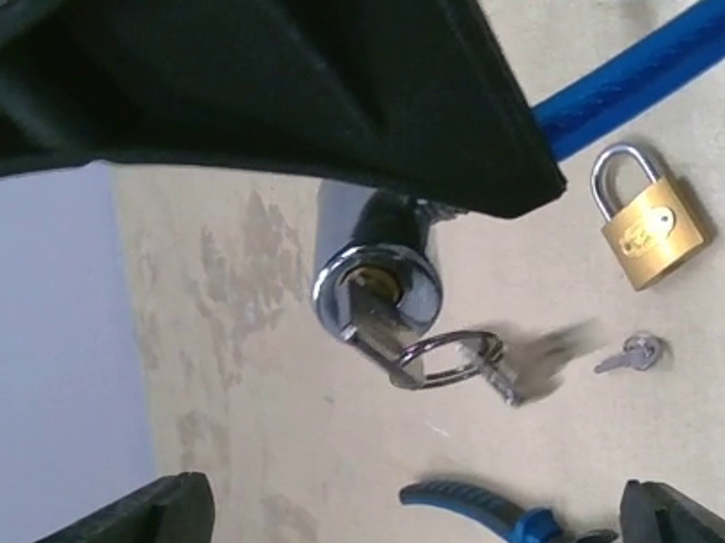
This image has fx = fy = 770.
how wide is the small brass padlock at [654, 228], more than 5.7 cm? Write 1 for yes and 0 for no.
0
